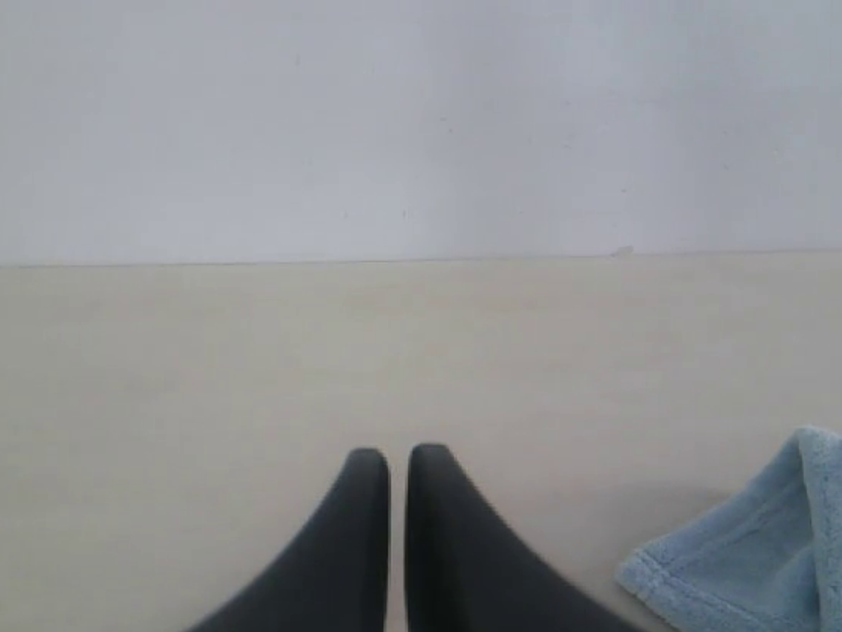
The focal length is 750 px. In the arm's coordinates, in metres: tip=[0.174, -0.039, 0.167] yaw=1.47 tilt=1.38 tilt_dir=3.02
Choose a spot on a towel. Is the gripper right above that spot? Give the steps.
Towel: pixel (779, 576)
Spot straight below the gripper: below the picture
Gap right in the picture ≈ 0.198 m
Gap up in the picture ≈ 0.170 m
Picture right, in the arm's axes = (cos(yaw), sin(yaw)) = (cos(1.47), sin(1.47)) = (0.101, 0.995)
Picture up, in the arm's axes = (-sin(yaw), cos(yaw)) = (-0.995, 0.101)
Move = gap right · picture right + gap up · picture up = 0.198 · (0.101, 0.995) + 0.170 · (-0.995, 0.101) = (-0.149, 0.214) m
New position = tip + move = (0.174, -0.039) + (-0.149, 0.214) = (0.025, 0.175) m
Length of the move = √((-0.149)² + 0.214²) = 0.261 m
Lined up (within 0.02 m)? 0.261 ≥ 0.02, so no
